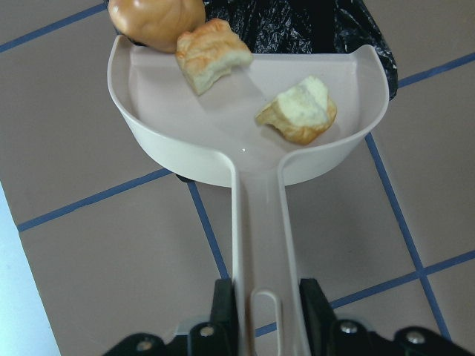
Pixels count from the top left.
Taking horizontal pixel position as a number rising toward the right, does the beige dustpan score lower than the pale yellow chunk at (301,111)? -> yes
If this photo were mirrored horizontally, which would appear on the right, the beige dustpan or the pale yellow chunk at (301,111)? -> the beige dustpan
